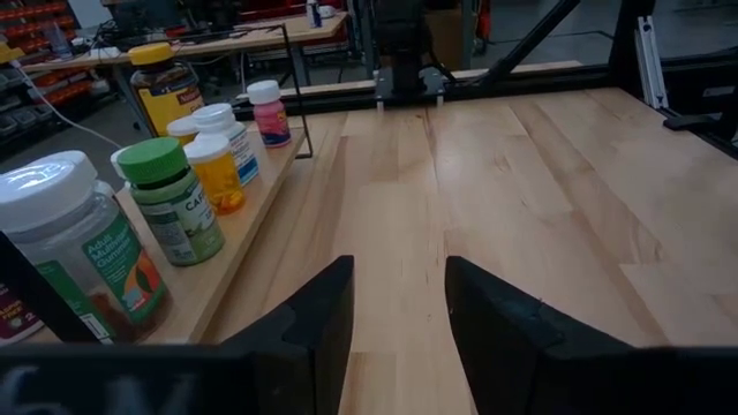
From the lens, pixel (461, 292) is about 0.091 m away.
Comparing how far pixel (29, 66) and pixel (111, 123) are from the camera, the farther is pixel (111, 123).
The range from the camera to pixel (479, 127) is 0.565 m.
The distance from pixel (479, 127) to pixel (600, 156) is 0.171 m.
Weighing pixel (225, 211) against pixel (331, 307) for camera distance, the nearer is pixel (331, 307).
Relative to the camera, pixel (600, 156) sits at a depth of 0.457 m.
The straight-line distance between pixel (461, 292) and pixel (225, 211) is 0.316 m.
